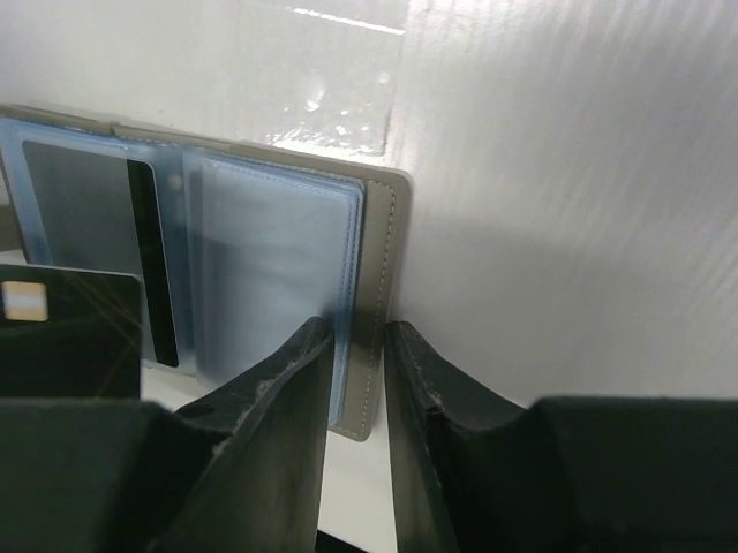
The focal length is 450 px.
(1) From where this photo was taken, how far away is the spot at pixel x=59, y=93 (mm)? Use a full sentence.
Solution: Along the camera's viewing axis, the spot at pixel x=59, y=93 is 158mm out.
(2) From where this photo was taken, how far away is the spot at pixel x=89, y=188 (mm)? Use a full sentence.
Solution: Along the camera's viewing axis, the spot at pixel x=89, y=188 is 152mm out.
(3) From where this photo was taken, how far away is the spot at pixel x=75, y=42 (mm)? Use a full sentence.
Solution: Along the camera's viewing axis, the spot at pixel x=75, y=42 is 147mm out.
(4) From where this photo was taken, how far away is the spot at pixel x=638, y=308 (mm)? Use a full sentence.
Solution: Along the camera's viewing axis, the spot at pixel x=638, y=308 is 125mm out.
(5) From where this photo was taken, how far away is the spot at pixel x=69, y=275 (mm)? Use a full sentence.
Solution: Along the camera's viewing axis, the spot at pixel x=69, y=275 is 109mm out.
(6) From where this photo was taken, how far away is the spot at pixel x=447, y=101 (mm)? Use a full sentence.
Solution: Along the camera's viewing axis, the spot at pixel x=447, y=101 is 119mm out.
